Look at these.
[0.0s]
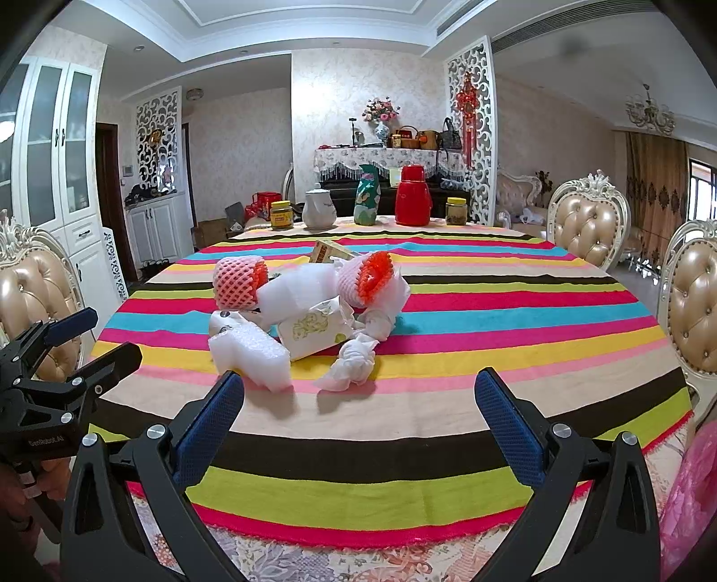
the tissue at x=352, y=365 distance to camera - 27 cm.
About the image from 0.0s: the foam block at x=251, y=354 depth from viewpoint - 26 cm.
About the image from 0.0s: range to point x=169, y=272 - 63 cm.
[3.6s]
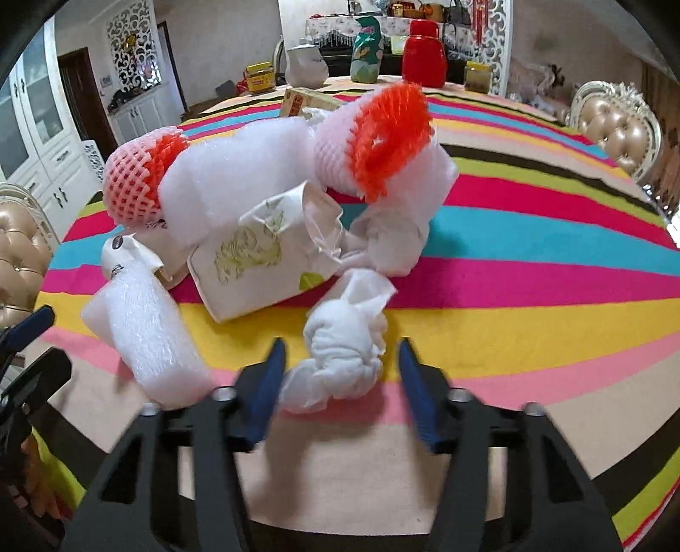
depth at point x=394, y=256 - 15 cm.
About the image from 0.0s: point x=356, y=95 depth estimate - 247 cm.
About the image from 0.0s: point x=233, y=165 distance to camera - 353 cm.
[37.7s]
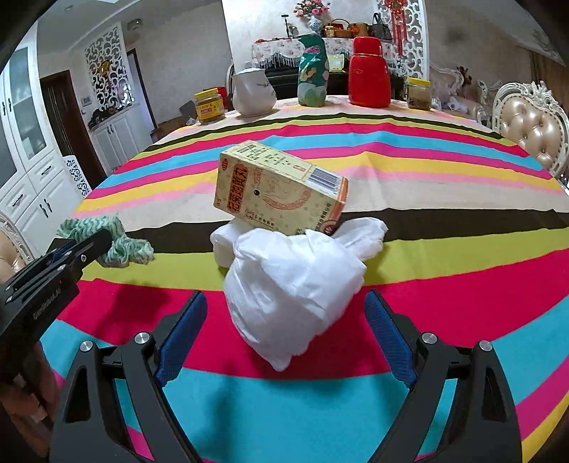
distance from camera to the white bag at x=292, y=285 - 9 cm.
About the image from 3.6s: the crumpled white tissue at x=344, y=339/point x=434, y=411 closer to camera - Point x=434, y=411.
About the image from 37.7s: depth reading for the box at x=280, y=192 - 15 cm.
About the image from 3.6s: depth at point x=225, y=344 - 14 cm.
